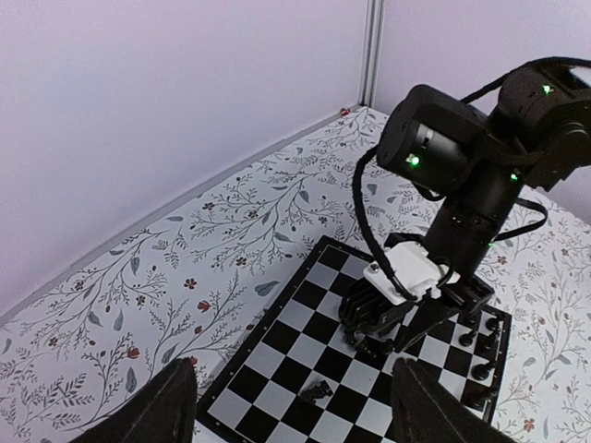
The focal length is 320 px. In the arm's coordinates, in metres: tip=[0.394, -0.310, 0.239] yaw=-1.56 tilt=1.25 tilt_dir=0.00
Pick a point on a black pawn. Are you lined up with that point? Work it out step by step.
Black pawn: pixel (481, 371)
Going straight down, the gripper lands at: (290, 441)
Gap right in the picture ≈ 0.206 m
Gap up in the picture ≈ 0.048 m
Picture right, in the arm's axes = (cos(yaw), sin(yaw)) = (cos(-1.56), sin(-1.56)) = (0.011, -1.000)
Picture up, in the arm's axes = (-sin(yaw), cos(yaw)) = (1.000, 0.011)
Move = gap right · picture right + gap up · picture up = 0.206 · (0.011, -1.000) + 0.048 · (1.000, 0.011) = (0.050, -0.205) m
New position = tip + move = (0.394, -0.310) + (0.050, -0.205) = (0.444, -0.515) m
Distance to move = √(0.050² + (-0.205)²) = 0.211 m
Lined up (within 0.02 m)? 0.211 ≥ 0.02, so no
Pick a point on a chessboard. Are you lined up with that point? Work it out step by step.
Chessboard: pixel (296, 350)
Going straight down, the gripper lands at: (290, 441)
Gap right in the picture ≈ 0.006 m
Gap up in the picture ≈ 0.096 m
Picture right, in the arm's axes = (cos(yaw), sin(yaw)) = (cos(-1.56), sin(-1.56)) = (0.011, -1.000)
Picture up, in the arm's axes = (-sin(yaw), cos(yaw)) = (1.000, 0.011)
Move = gap right · picture right + gap up · picture up = 0.006 · (0.011, -1.000) + 0.096 · (1.000, 0.011) = (0.096, -0.005) m
New position = tip + move = (0.394, -0.310) + (0.096, -0.005) = (0.490, -0.315) m
Distance to move = √(0.096² + (-0.005)²) = 0.096 m
Lined up (within 0.02 m)? 0.096 ≥ 0.02, so no
